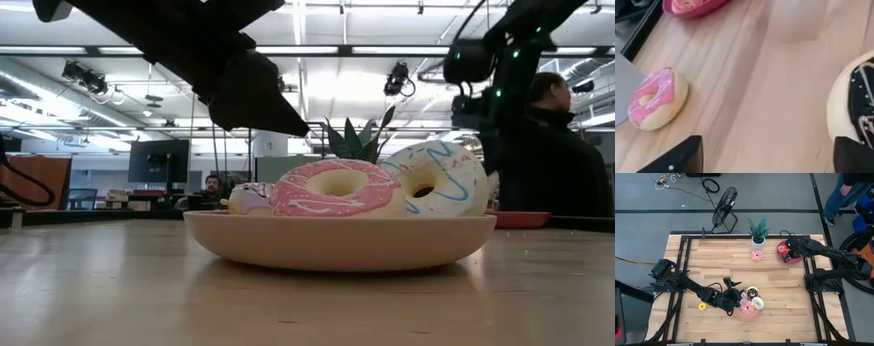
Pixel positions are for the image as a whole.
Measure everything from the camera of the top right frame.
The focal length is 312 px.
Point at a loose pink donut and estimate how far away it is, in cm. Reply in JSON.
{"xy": [660, 98], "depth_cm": 34.9}
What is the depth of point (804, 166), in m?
0.235
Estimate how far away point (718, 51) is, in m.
0.399
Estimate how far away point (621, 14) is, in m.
3.436
